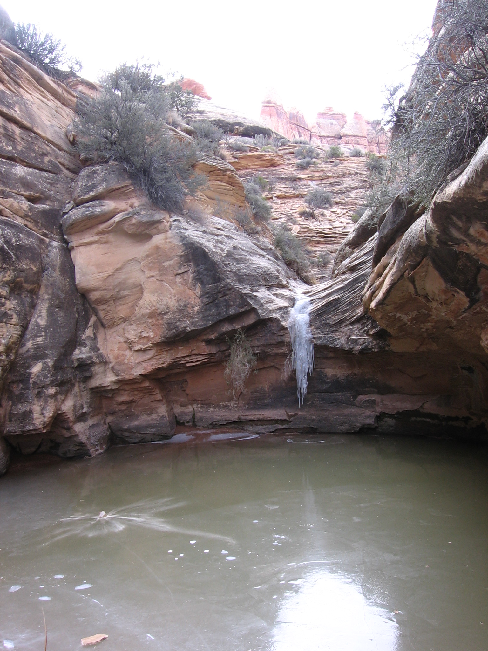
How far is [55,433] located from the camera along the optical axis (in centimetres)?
767

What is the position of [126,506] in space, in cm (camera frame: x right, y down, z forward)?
(-152, 234, 562)

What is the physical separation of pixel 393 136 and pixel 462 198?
347 cm

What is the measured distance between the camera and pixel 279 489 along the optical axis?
598 cm

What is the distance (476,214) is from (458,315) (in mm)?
2117

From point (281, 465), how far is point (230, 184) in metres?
7.22

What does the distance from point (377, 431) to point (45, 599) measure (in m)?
6.50

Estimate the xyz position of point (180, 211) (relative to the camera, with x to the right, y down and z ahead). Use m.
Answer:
(-1.31, -2.35, 8.97)

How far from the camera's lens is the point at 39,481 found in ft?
22.1

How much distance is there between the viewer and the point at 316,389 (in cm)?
864

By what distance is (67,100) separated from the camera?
9.43 meters

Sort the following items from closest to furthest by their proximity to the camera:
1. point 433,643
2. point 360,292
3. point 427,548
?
point 433,643
point 427,548
point 360,292

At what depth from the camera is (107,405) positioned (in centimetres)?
848

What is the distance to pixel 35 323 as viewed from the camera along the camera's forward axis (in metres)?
7.17

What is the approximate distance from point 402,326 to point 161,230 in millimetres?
4690

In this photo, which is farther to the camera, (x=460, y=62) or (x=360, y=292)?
(x=360, y=292)

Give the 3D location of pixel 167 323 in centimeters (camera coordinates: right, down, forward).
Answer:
(-142, -4, 815)

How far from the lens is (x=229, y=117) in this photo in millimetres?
22594

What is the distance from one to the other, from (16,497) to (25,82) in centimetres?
754

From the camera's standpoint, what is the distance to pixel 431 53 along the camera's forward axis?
468 centimetres

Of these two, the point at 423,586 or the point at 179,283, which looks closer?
the point at 423,586

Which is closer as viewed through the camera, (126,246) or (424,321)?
(424,321)

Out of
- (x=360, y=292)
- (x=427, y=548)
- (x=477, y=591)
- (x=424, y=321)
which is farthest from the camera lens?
(x=360, y=292)
